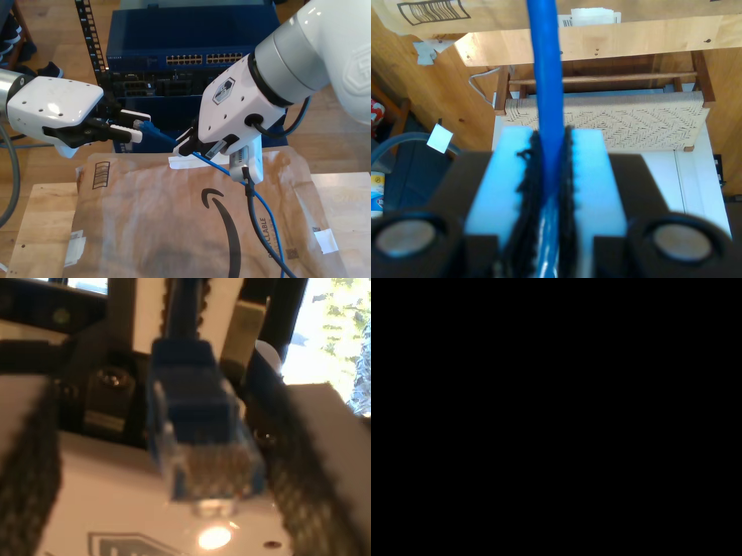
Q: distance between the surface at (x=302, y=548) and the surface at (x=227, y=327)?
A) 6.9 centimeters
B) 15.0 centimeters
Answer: A)
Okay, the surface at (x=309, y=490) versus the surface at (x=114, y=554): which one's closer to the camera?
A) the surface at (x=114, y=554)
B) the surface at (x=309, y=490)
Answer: B)
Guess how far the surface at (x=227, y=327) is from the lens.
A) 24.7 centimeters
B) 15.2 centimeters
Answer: B)
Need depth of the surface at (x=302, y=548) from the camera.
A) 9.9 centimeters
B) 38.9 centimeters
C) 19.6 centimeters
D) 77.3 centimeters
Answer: A)
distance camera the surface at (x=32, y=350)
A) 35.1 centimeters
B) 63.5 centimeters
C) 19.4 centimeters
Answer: C)
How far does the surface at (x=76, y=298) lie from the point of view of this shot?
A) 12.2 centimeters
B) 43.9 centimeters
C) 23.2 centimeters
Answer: C)
